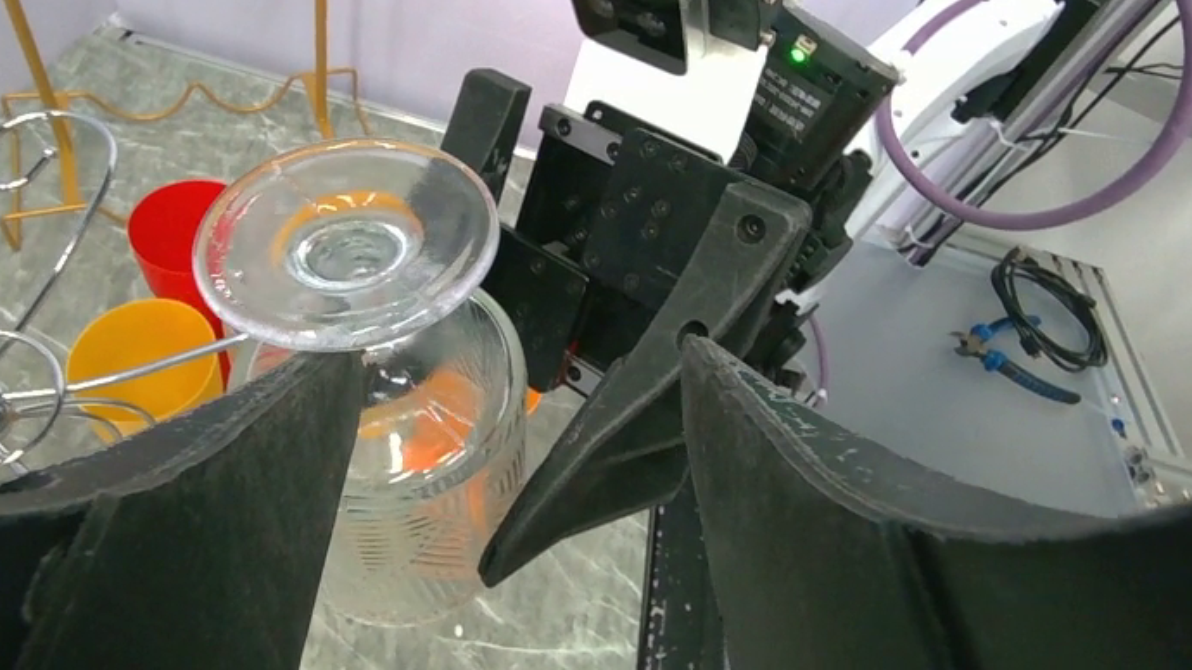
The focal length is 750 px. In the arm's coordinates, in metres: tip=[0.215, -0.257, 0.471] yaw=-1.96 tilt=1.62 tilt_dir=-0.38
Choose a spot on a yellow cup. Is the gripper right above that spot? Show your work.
Yellow cup: at (151, 328)
Where the gripper would land: (503, 399)
Gap right in the picture ≈ -0.195 m
Gap up in the picture ≈ 0.196 m
Picture right, in the arm's axes = (cos(yaw), sin(yaw)) = (cos(-1.96), sin(-1.96)) = (-0.379, -0.925)
Picture up, in the arm's axes = (-sin(yaw), cos(yaw)) = (0.925, -0.379)
Move = gap right × picture right + gap up × picture up = -0.195 × (-0.379, -0.925) + 0.196 × (0.925, -0.379) = (0.255, 0.106) m
Target = tip + move = (0.215, -0.257) + (0.255, 0.106) = (0.470, -0.151) m
Length of the move = √(0.255² + 0.106²) = 0.276 m
Lined up (within 0.02 m)? 0.276 ≥ 0.02, so no
